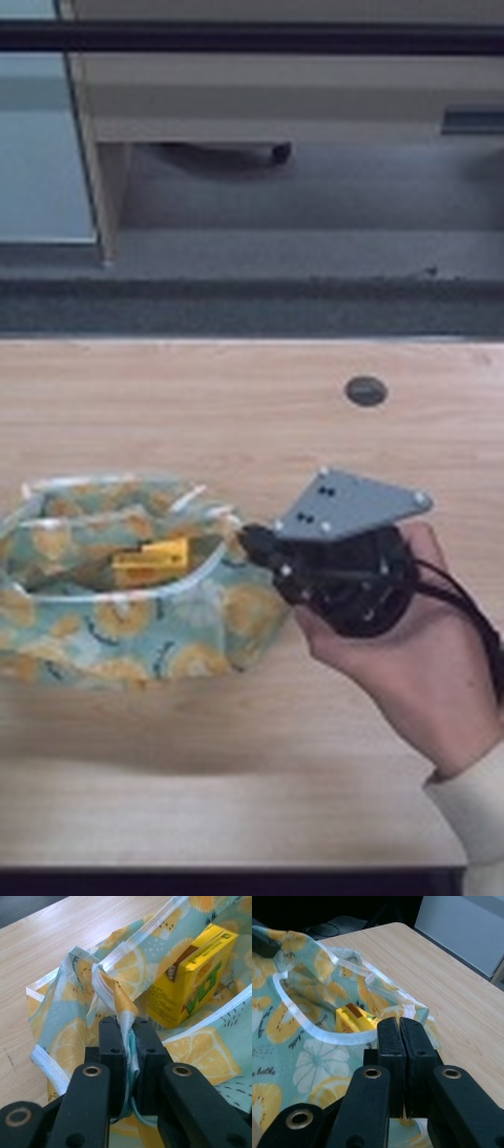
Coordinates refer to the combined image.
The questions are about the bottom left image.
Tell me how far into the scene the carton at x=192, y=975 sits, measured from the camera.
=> Around 187 mm.
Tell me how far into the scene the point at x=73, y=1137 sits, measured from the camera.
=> Around 48 mm.
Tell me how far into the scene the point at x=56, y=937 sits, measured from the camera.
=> Around 395 mm.
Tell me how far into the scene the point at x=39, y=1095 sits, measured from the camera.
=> Around 229 mm.
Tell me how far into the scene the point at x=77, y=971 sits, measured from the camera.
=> Around 170 mm.
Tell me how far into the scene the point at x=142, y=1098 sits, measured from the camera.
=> Around 82 mm.
